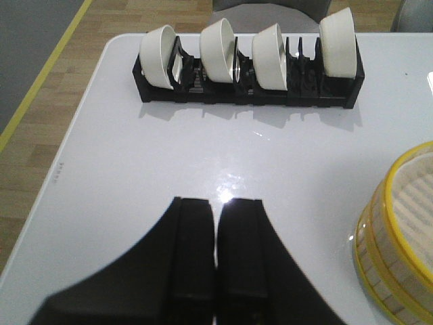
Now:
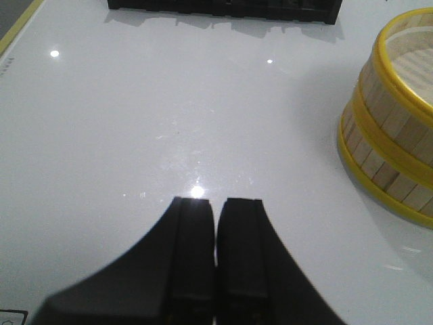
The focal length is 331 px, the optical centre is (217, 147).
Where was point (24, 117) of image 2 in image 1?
[77, 229]
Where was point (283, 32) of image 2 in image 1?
[302, 119]
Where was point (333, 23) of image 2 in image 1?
[352, 107]
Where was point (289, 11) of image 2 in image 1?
[307, 99]
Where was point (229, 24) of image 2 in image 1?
[251, 112]
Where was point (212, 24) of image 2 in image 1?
[235, 114]
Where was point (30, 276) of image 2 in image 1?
out of view
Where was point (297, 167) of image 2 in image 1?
[315, 281]
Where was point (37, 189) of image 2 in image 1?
hidden
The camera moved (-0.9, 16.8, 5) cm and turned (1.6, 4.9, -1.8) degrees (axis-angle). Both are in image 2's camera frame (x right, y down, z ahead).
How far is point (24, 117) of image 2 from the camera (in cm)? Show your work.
In image 1: (77, 229)
Lens distortion: small
With the camera's turn undone = (77, 229) rotated by (-1.6, -4.9, 1.8) degrees = (38, 237)
Shift in y = 237 − 117 = 120 px
Pixels from centre = 237 − 147 = 90 px
Depth = (focal length × move down − pixels from centre × move ahead) / shift = (331 × 16.8 − 90 × 5) / 120 = (5560.8 − 450) / 120 = 5110.8 / 120 = 42.6 cm
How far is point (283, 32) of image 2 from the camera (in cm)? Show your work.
In image 1: (302, 119)
Lens distortion: small
With the camera's turn undone = (302, 119) rotated by (-1.6, -4.9, 1.8) degrees = (273, 131)
Shift in y = 131 − 32 = 99 px
Pixels from centre = 131 − 147 = -16 px
Depth = (focal length × move down − pixels from centre × move ahead) / shift = (331 × 16.8 − (-16) × 5) / 99 = (5560.8 − (-80)) / 99 = 5640.8 / 99 = 57.0 cm
